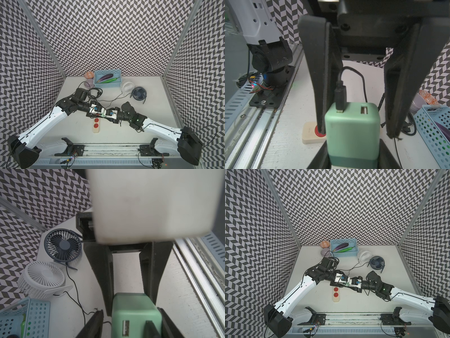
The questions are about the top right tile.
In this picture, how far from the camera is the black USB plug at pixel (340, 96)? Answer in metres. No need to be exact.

0.07 m.

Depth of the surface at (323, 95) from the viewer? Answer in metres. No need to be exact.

0.07 m.

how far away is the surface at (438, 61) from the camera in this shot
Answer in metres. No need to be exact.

0.49 m.

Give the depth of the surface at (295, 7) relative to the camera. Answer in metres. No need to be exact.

0.52 m.

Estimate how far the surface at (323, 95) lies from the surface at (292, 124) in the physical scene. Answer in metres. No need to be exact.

0.27 m.

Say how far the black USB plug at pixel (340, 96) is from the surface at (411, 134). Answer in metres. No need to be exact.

0.44 m.

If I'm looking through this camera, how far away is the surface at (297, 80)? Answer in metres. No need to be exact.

0.40 m.

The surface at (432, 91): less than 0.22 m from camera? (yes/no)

No.

